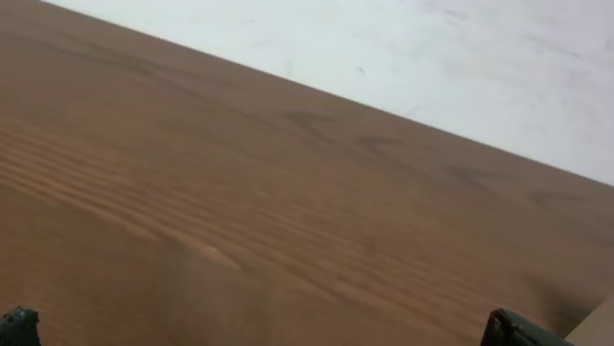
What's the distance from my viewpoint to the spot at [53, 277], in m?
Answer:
Its depth is about 0.27 metres.
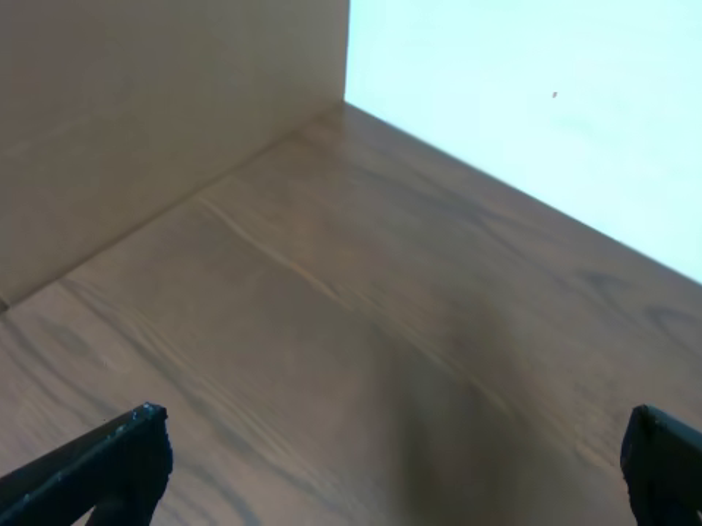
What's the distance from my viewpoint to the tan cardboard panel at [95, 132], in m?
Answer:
Its depth is about 0.53 metres.
